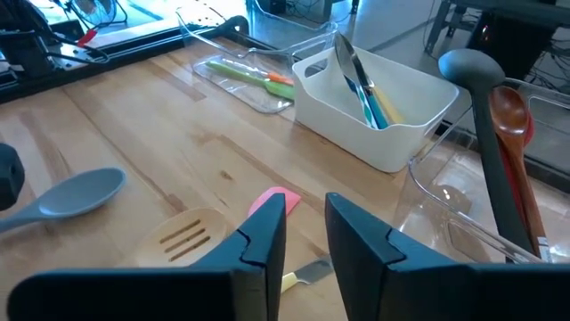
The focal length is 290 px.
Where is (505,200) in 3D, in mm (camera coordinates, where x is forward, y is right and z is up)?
(276, 214, -40)

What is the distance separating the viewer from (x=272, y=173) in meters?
0.362

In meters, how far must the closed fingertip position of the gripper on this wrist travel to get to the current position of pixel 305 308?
0.175

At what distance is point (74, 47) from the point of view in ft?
1.781

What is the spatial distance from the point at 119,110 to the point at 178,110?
9.1 centimetres

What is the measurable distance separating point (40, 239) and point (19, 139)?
0.633 ft

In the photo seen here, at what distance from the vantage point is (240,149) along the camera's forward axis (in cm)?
39.4

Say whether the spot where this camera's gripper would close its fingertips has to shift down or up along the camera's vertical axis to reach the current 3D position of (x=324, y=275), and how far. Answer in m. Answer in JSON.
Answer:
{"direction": "down", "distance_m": 0.089}

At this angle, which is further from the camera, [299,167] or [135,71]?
[135,71]

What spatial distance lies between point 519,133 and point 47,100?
65.4cm

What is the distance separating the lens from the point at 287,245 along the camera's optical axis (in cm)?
28.9

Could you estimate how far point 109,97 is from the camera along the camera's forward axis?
1.558 feet

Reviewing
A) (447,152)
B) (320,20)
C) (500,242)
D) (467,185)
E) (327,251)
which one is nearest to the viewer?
(500,242)

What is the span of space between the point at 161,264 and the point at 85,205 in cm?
11.3

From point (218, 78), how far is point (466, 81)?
389 mm

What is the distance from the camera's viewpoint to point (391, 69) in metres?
0.427

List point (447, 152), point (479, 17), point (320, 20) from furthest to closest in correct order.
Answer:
point (320, 20) → point (479, 17) → point (447, 152)

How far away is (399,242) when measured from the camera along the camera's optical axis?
2.69 inches

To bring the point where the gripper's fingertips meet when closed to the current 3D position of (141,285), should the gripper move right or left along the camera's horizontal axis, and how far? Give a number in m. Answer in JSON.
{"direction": "left", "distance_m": 0.027}

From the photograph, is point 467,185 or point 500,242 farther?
point 467,185

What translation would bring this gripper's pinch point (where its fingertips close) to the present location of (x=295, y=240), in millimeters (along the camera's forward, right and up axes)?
(185, 2, -64)

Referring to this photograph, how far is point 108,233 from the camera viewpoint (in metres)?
0.292

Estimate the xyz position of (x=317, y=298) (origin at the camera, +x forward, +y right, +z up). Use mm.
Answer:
(253, 30, -122)

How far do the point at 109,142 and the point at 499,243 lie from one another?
0.438m

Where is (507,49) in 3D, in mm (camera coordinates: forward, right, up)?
(2198, 1721, 837)

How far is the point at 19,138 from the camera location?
39.2 cm

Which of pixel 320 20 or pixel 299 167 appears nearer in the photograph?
pixel 299 167
